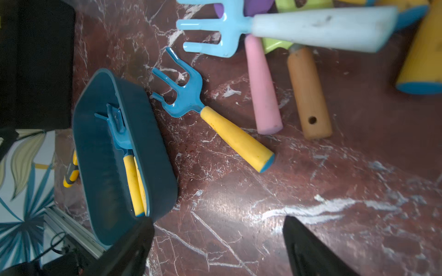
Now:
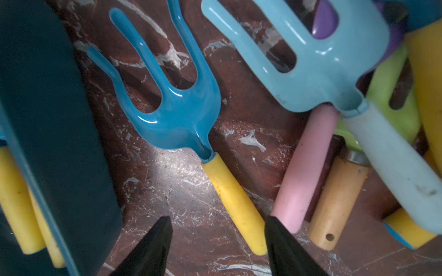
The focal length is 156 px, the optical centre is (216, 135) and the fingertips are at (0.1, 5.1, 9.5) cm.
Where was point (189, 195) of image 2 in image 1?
[209, 151]
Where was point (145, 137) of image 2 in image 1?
[174, 118]
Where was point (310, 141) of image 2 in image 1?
[249, 62]
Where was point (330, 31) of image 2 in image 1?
[223, 10]
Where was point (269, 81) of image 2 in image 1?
[216, 52]
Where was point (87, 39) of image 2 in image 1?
[152, 91]
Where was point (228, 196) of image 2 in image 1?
[218, 126]
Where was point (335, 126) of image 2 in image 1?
[257, 43]
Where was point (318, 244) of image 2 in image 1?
[309, 135]
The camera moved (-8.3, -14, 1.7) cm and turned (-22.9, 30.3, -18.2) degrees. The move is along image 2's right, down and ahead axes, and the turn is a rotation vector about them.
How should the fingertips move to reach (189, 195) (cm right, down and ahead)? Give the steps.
In image 1: (209, 151)
Lens distortion: small
With the camera's turn undone = (209, 151) rotated by (22.9, -30.3, 18.2) degrees = (118, 64)
Parallax in y = 64 - 195 = -131 px
Pixels from centre = 64 - 135 = -71 px
Depth = (focal length * move down - pixels from centre * move ahead) / parallax = (156 * (-14) - (-71) * 1.7) / (-131) = (-2184 - (-120.7)) / (-131) = -2063.3 / (-131) = 15.8 cm
Right of the camera ≈ -2.7 cm
Down from the camera ≈ 5.6 cm
From the fingertips = (right, down, depth) - fingertips = (-2.7, 5.6, 15.8) - (0.1, 5.1, 9.5) = (-2.8, 0.5, 6.3) cm
If I closed now, would that point be between the fingertips? no
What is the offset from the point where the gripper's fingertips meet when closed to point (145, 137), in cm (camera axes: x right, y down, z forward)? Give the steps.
In image 1: (174, 118)
Lens distortion: small
With the camera's turn undone = (174, 118) rotated by (22.9, -30.3, 18.2) degrees = (63, -15)
Parallax in y = -15 - 137 = -152 px
Pixels from centre = -15 - 135 = -150 px
Depth = (focal length * move down - pixels from centre * move ahead) / parallax = (156 * (-14) - (-150) * 1.7) / (-152) = (-2184 - (-255)) / (-152) = -1929 / (-152) = 12.7 cm
Right of the camera = (x - centre x) * depth / focal length = (145 - 216) * 12.7 / 156 = -5.8 cm
Down from the camera = (y - centre y) * depth / focal length = (137 - 135) * 12.7 / 156 = 0.2 cm
From the fingertips = (right, down, depth) - fingertips = (-5.8, 0.2, 12.7) - (0.1, 5.1, 9.5) = (-5.9, -4.9, 3.2) cm
If I closed now, would that point be between the fingertips? no
